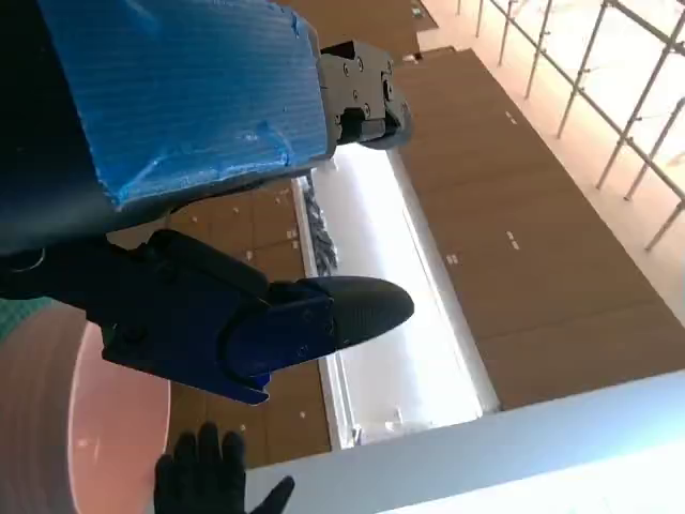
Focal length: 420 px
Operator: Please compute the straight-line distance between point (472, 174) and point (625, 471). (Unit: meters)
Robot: 1.75
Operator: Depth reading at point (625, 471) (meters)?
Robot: 0.91
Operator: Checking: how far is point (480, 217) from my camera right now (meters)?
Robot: 2.18
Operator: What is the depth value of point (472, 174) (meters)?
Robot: 2.38
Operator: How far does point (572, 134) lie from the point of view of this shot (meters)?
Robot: 3.03
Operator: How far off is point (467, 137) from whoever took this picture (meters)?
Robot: 2.56
